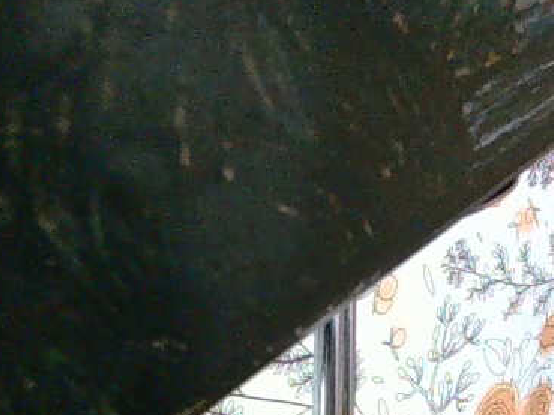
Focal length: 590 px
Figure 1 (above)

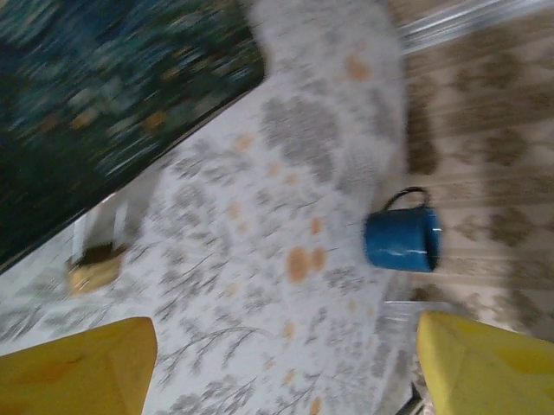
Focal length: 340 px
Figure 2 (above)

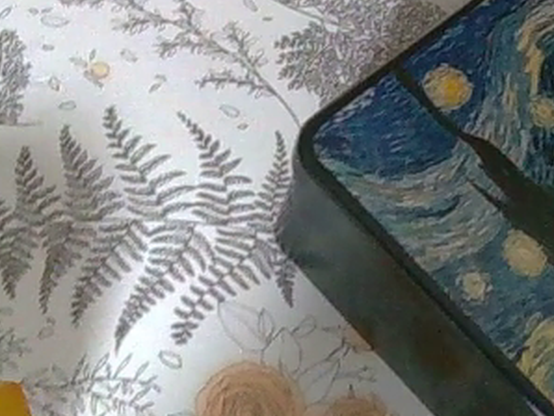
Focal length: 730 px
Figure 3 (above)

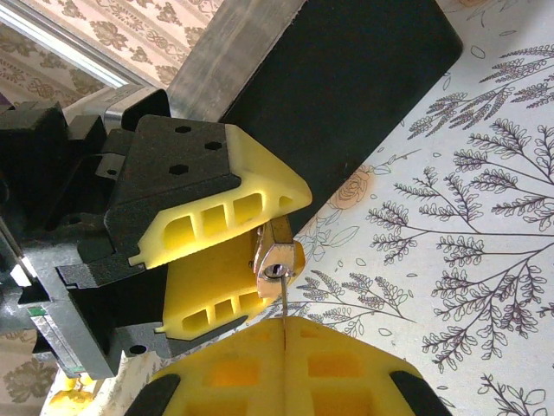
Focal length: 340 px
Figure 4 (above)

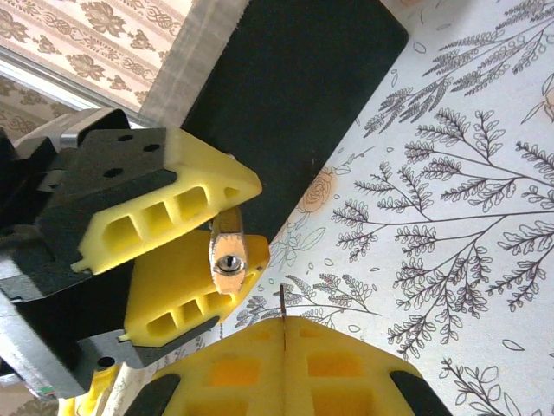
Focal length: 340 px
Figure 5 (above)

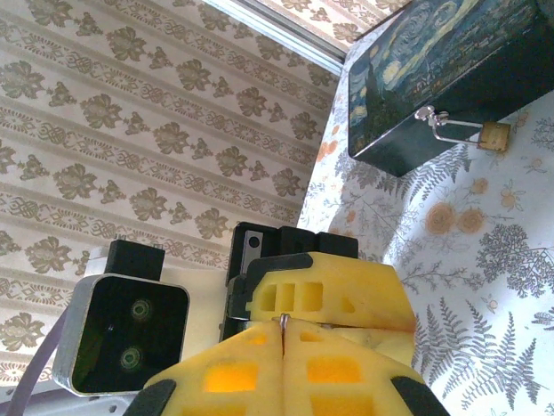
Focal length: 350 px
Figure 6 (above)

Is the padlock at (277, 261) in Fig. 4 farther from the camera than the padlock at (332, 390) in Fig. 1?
yes
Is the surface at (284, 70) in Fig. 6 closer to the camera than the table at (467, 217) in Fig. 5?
no
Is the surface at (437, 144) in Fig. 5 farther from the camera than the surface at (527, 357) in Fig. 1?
no
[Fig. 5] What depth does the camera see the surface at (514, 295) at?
105 millimeters
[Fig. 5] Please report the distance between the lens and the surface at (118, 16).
573 millimeters
